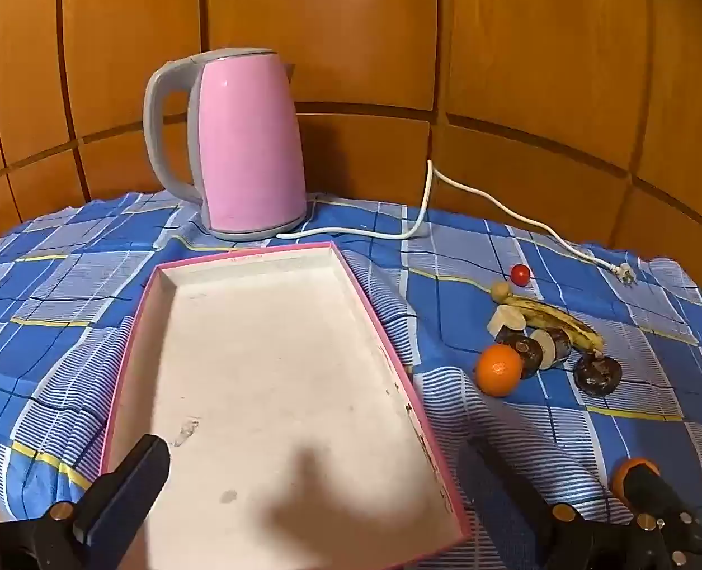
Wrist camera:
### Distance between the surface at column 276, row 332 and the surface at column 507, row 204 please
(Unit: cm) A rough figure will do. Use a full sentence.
Taking depth into account, the surface at column 276, row 332 and the surface at column 507, row 204 are 47 centimetres apart.

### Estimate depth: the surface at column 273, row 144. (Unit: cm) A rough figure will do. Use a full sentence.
The depth of the surface at column 273, row 144 is 38 centimetres.

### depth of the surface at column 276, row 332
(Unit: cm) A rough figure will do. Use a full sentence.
The camera is separated from the surface at column 276, row 332 by 28 centimetres.

